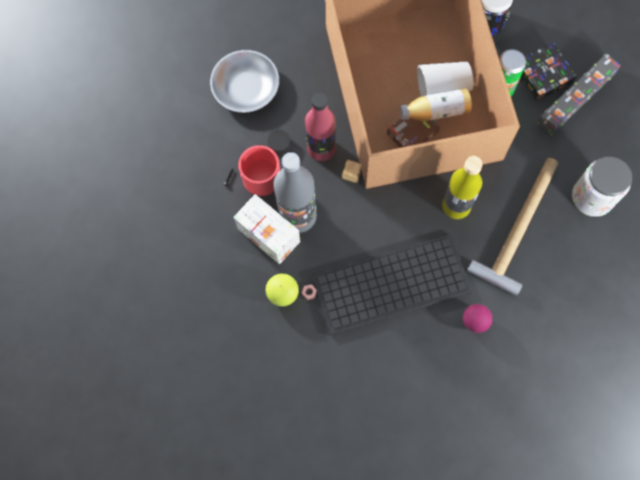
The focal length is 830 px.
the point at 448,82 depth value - 1.75 m
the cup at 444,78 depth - 1.75 m
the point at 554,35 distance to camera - 1.87 m
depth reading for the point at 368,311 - 1.67 m
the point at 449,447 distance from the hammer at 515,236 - 0.45 m
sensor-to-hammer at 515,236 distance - 1.71 m
